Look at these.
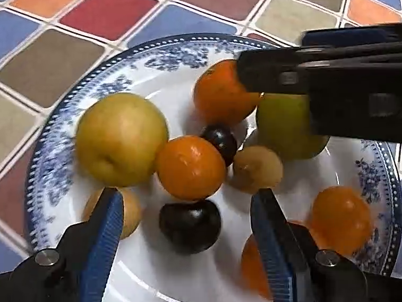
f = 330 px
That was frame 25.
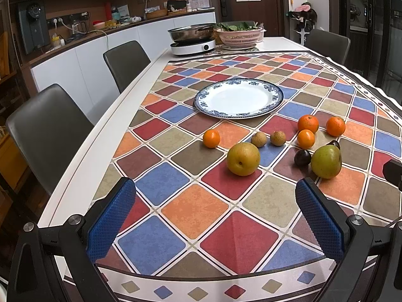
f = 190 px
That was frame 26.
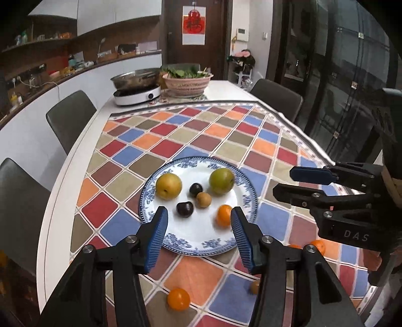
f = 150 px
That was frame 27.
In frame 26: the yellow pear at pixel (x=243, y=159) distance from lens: 10.0 inches
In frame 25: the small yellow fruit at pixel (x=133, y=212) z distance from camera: 5.9 inches
